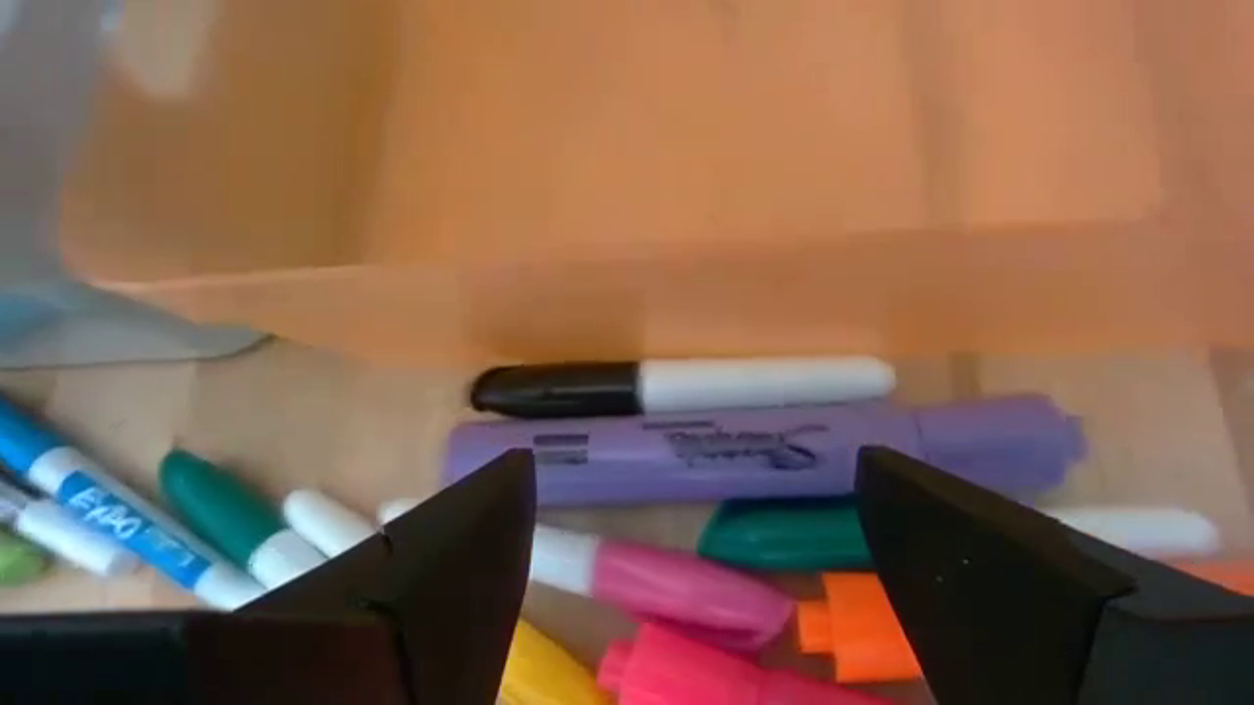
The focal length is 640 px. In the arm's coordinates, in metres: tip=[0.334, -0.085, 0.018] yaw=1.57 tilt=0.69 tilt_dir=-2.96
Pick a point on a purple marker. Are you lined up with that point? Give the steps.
Purple marker: pixel (767, 449)
Where the gripper would land if lowered straight down: (695, 480)
Gap right in the image ≈ 0.013 m
Gap up in the image ≈ 0.005 m
Image right, in the arm's axes = (cos(yaw), sin(yaw)) = (cos(1.57), sin(1.57)) = (0.001, 1.000)
Image up, in the arm's axes = (-sin(yaw), cos(yaw)) = (-1.000, 0.001)
Move = gap right · image right + gap up · image up = 0.013 · (0.001, 1.000) + 0.005 · (-1.000, 0.001) = (-0.005, 0.013) m
New position = tip + move = (0.334, -0.085) + (-0.005, 0.013) = (0.329, -0.072) m
Distance to move = √((-0.005)² + 0.013²) = 0.014 m
Lined up (within 0.02 m)? 0.014 < 0.02, so yes
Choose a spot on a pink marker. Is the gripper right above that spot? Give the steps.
Pink marker: pixel (657, 580)
Where the gripper would land if lowered straight down: (695, 480)
Gap right in the image ≈ -0.008 m
Gap up in the image ≈ -0.018 m
Image right, in the arm's axes = (cos(yaw), sin(yaw)) = (cos(1.57), sin(1.57)) = (0.001, 1.000)
Image up, in the arm's axes = (-sin(yaw), cos(yaw)) = (-1.000, 0.001)
Move = gap right · image right + gap up · image up = -0.008 · (0.001, 1.000) + (-0.018) · (-1.000, 0.001) = (0.018, -0.008) m
New position = tip + move = (0.334, -0.085) + (0.018, -0.008) = (0.352, -0.093) m
Distance to move = √(0.018² + (-0.008)²) = 0.01970 m
Lined up (within 0.02 m)? 0.01970 < 0.02, so yes
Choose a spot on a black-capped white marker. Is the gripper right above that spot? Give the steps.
Black-capped white marker: pixel (676, 388)
Where the gripper would land if lowered straight down: (695, 480)
Gap right in the image ≈ -0.004 m
Gap up in the image ≈ 0.019 m
Image right, in the arm's axes = (cos(yaw), sin(yaw)) = (cos(1.57), sin(1.57)) = (0.001, 1.000)
Image up, in the arm's axes = (-sin(yaw), cos(yaw)) = (-1.000, 0.001)
Move = gap right · image right + gap up · image up = -0.004 · (0.001, 1.000) + 0.019 · (-1.000, 0.001) = (-0.019, -0.004) m
New position = tip + move = (0.334, -0.085) + (-0.019, -0.004) = (0.315, -0.089) m
Distance to move = √((-0.019)² + (-0.004)²) = 0.019 m
Lined up (within 0.02 m)? 0.019 < 0.02, so yes
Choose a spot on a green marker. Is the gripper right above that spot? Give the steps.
Green marker: pixel (228, 506)
Where the gripper would land if lowered straight down: (695, 480)
Gap right in the image ≈ -0.109 m
Gap up in the image ≈ -0.003 m
Image right, in the arm's axes = (cos(yaw), sin(yaw)) = (cos(1.57), sin(1.57)) = (0.001, 1.000)
Image up, in the arm's axes = (-sin(yaw), cos(yaw)) = (-1.000, 0.001)
Move = gap right · image right + gap up · image up = -0.109 · (0.001, 1.000) + (-0.003) · (-1.000, 0.001) = (0.003, -0.109) m
New position = tip + move = (0.334, -0.085) + (0.003, -0.109) = (0.337, -0.194) m
Distance to move = √(0.003² + (-0.109)²) = 0.109 m
Lined up (within 0.02 m)? 0.109 ≥ 0.02, so no
